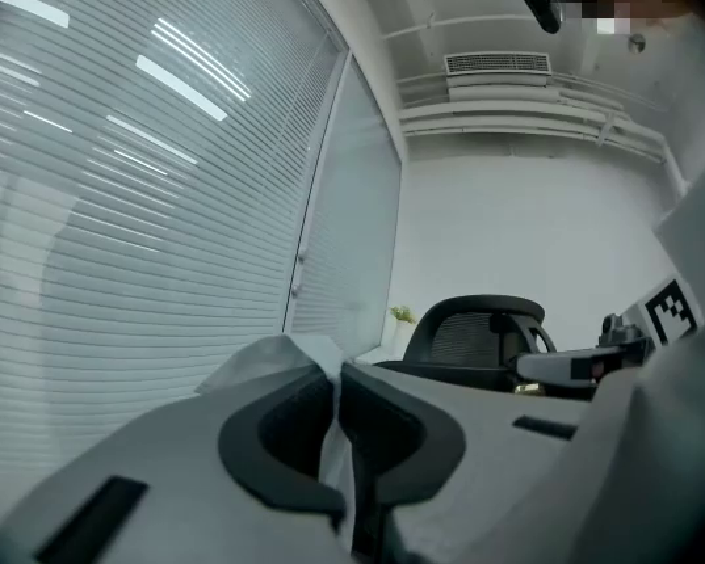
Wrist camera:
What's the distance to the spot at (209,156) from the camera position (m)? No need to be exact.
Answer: 0.31 m.
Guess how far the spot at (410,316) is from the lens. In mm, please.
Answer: 1258 mm or so.
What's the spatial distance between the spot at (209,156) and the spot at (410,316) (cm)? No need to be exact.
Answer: 126 cm or so.
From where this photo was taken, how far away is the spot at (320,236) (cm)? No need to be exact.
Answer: The depth is 70 cm.
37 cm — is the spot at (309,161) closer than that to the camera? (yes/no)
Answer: No.
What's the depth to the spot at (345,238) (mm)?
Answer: About 866 mm from the camera.
